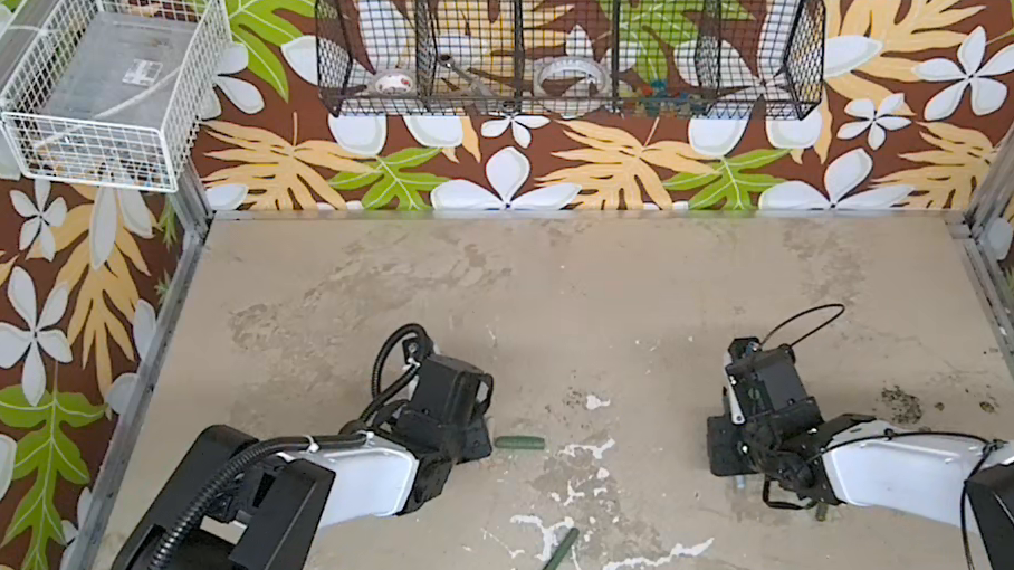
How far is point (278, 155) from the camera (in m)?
1.181
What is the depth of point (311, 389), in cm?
104.1
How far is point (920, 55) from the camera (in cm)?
105.3
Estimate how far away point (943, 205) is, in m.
1.265
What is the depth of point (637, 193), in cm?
124.2
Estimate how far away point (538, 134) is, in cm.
115.4
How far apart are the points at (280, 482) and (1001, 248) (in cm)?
113.9
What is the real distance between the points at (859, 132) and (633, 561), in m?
0.674
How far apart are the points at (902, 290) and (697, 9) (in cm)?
49.7
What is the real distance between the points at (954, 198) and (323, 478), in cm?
109.2
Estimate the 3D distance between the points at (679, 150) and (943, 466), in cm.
69.2
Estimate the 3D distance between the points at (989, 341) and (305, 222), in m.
0.984
